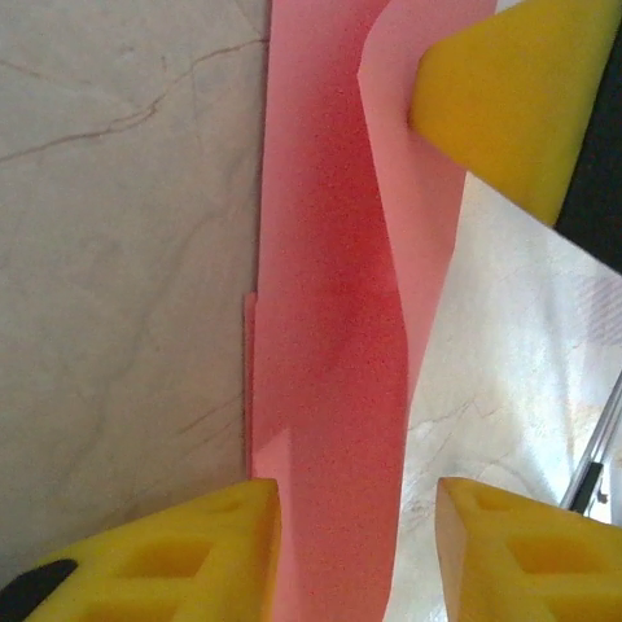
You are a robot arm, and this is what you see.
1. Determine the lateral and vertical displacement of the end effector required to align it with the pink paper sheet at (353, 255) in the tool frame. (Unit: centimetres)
0.1 centimetres to the left / 3.6 centimetres up.
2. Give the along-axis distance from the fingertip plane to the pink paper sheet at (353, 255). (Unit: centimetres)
Around 3.4 centimetres.
